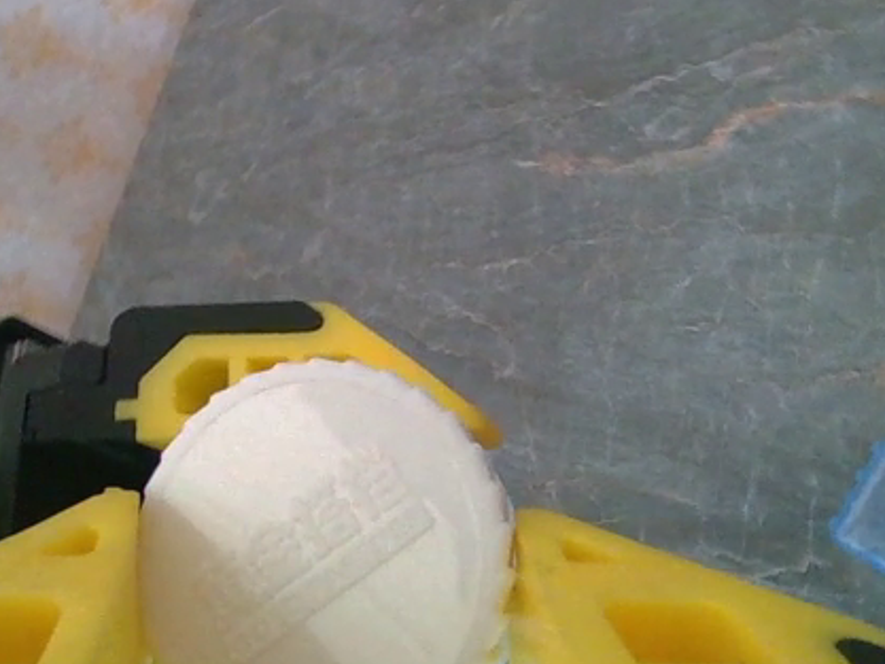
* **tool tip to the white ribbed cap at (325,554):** 1 centimeter.
